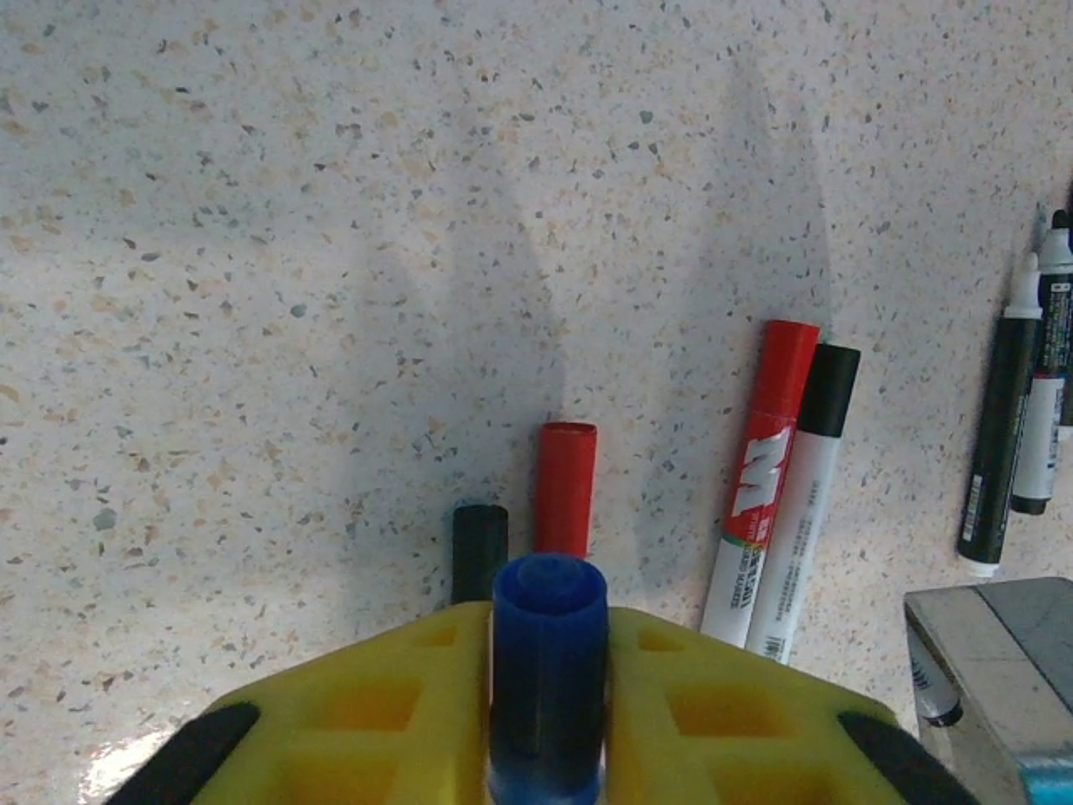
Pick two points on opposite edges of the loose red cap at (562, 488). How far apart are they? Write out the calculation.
Actual span ≈ 1.7 cm
Opposite edges: (534, 486), (595, 491)
Span in pixels = √((595 - 534)² + (491 - 486)²) = 61 px
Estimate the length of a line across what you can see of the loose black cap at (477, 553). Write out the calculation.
Actual span ≈ 1.5 cm
Opposite edges: (451, 553), (507, 553)
Span in pixels = 507 - 451 = 56 px
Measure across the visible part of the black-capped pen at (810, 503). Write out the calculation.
Actual span ≈ 1.6 cm
Opposite edges: (782, 497), (826, 507)
Span in pixels = √((826 - 782)² + (507 - 497)²) = 45 px
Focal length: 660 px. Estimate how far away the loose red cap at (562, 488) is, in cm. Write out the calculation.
Distance = focal length × actual span / span in pixels = 660 × 1.7 / 61 = 18.4 cm
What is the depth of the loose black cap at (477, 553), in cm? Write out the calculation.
Distance = focal length × actual span / span in pixels = 660 × 1.5 / 56 = 17.7 cm
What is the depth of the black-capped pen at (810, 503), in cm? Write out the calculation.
Distance = focal length × actual span / span in pixels = 660 × 1.6 / 45 = 23.5 cm
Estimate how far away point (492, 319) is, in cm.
17.6
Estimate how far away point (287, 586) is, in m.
0.164
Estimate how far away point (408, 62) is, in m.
0.154
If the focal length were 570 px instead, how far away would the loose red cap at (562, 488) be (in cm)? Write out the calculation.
Distance = focal length × actual span / span in pixels = 570 × 1.7 / 61 = 15.9 cm
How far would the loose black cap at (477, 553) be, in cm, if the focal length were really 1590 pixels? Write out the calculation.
Distance = focal length × actual span / span in pixels = 1590 × 1.5 / 56 = 42.6 cm
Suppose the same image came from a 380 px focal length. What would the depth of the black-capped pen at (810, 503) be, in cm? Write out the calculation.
Distance = focal length × actual span / span in pixels = 380 × 1.6 / 45 = 13.5 cm
